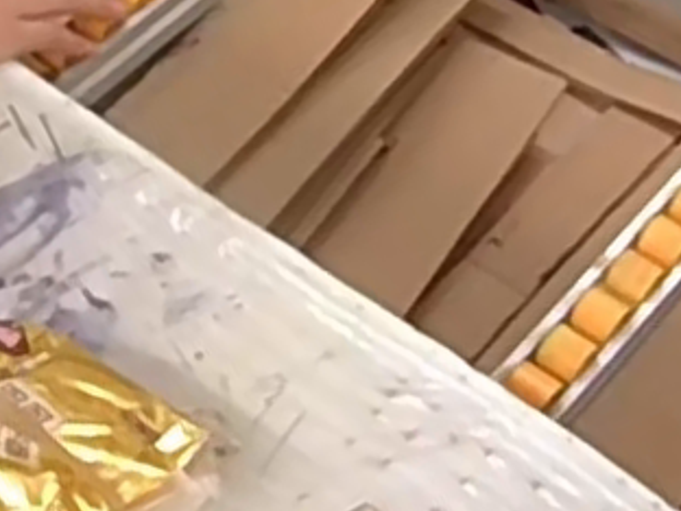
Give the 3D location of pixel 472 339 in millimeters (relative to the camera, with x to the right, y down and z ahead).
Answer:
(138, 88, 1423)

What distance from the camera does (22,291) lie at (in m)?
0.698

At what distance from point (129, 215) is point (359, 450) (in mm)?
184

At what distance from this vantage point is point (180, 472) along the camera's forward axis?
60.5cm

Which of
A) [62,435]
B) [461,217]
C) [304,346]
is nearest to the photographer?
[62,435]

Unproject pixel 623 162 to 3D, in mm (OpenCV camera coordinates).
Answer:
(317, -104, 1536)

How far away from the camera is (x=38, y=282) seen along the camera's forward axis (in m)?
0.701

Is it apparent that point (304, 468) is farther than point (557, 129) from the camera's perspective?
No

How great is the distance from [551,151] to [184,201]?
2.829 ft

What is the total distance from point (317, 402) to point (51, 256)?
16.5cm

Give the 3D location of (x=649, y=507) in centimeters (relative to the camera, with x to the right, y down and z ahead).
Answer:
(14.1, 11.5, 62.0)

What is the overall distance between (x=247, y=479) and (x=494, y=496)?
115 millimetres

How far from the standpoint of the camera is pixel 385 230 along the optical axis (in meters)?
1.423

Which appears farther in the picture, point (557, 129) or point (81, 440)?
point (557, 129)

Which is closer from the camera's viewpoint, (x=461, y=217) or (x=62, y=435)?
(x=62, y=435)

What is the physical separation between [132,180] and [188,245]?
54 mm

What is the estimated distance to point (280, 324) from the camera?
68.1cm

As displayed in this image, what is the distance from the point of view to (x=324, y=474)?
2.081ft

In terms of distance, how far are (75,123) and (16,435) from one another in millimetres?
228

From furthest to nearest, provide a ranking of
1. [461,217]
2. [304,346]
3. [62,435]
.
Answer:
[461,217] > [304,346] > [62,435]

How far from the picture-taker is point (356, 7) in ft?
5.059

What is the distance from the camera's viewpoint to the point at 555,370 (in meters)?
0.699

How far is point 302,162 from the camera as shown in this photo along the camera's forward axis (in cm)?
140.0
